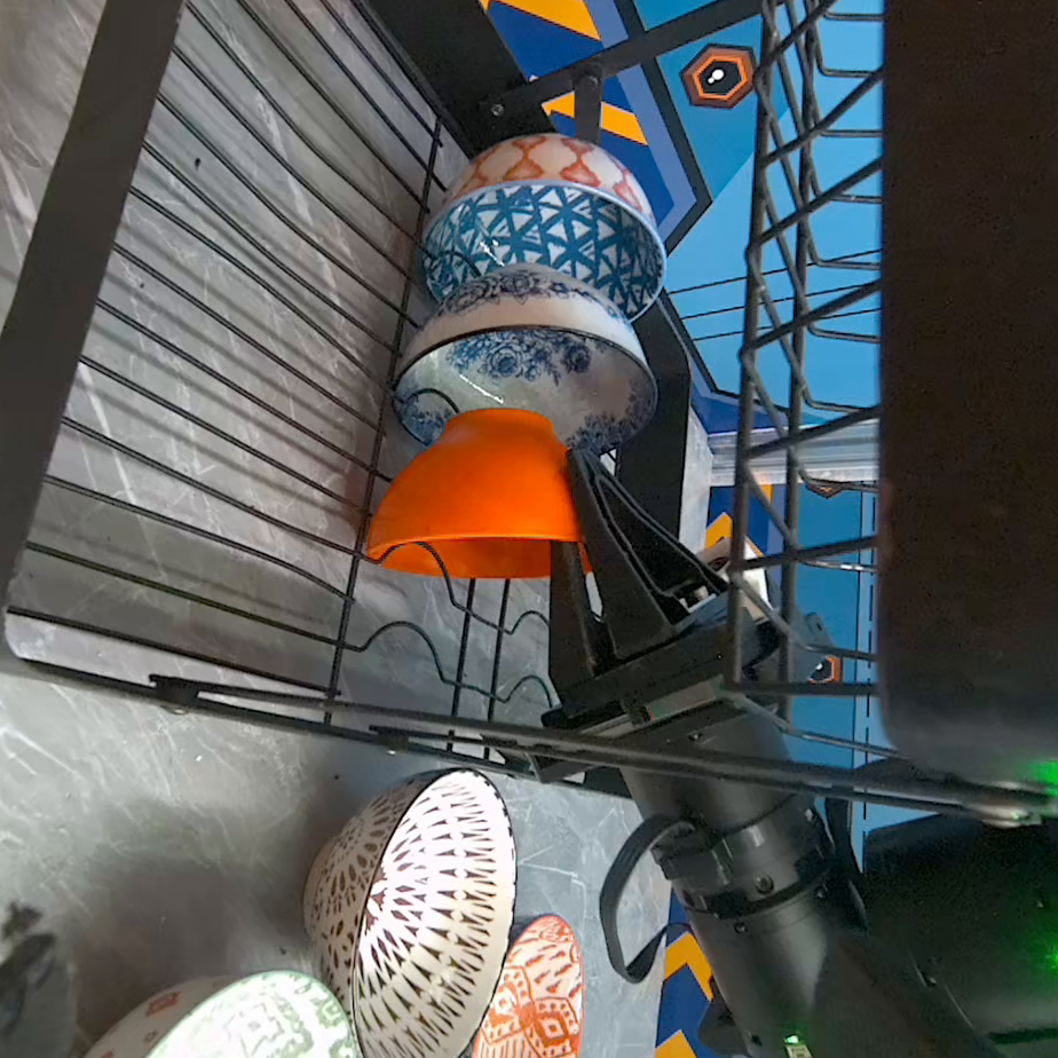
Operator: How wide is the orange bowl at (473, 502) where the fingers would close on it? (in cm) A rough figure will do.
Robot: 7 centimeters
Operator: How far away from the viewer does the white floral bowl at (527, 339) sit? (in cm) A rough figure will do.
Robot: 33 centimeters
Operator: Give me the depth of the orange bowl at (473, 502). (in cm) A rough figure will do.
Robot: 29 centimeters
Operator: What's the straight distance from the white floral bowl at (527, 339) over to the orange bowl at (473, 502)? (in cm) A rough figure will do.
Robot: 9 centimeters
